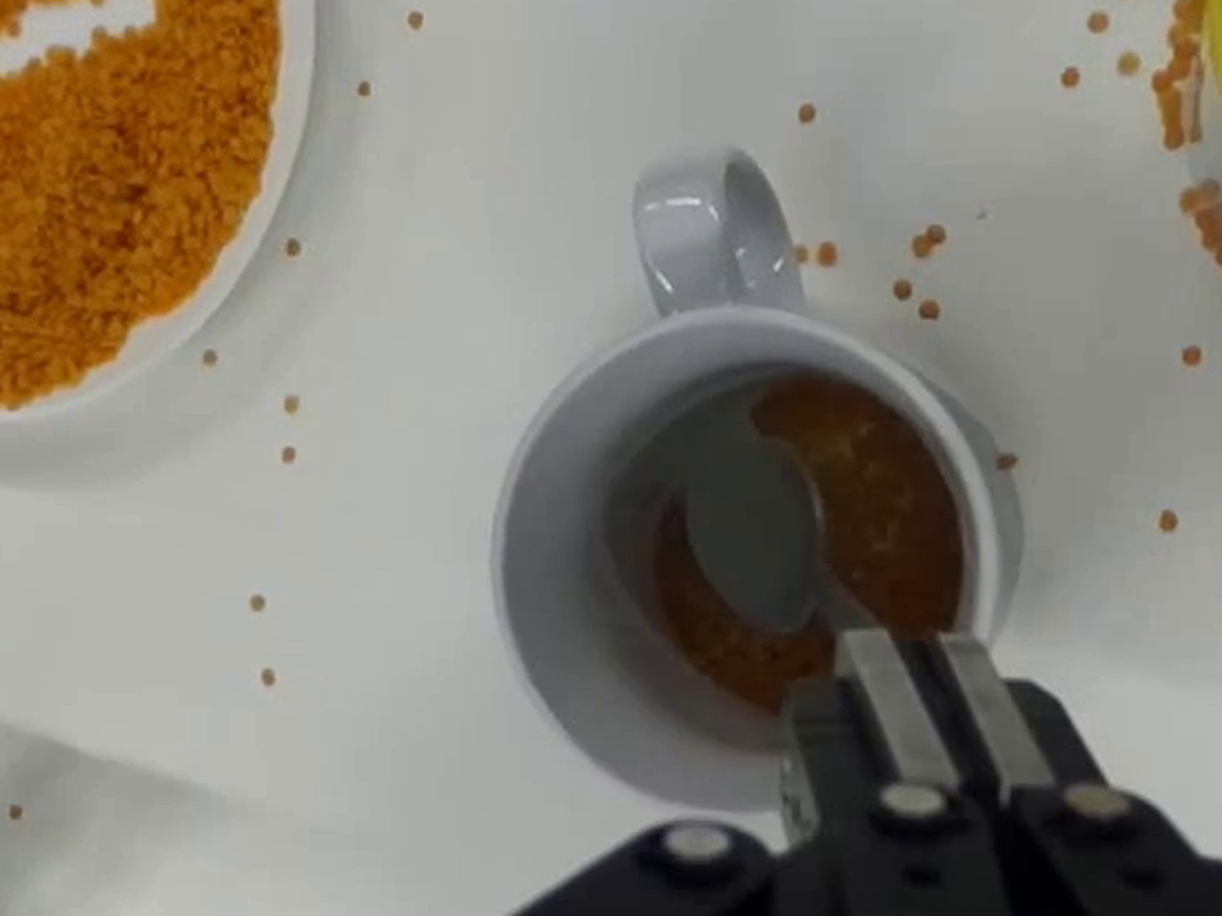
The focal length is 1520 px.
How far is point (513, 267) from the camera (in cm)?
37.1
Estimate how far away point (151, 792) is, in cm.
41.0
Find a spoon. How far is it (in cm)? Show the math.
Position in the image: (752, 511)
Endpoints: (713, 437), (806, 629)
Apparent size = √((806 − 713)² + (629 − 437)²) = 213 px
Actual size ≈ 4.8 cm
Depth = focal length × actual size ÷ apparent size = 1520 × 4.8 ÷ 213 = 34.3 cm
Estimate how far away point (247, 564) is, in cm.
39.7
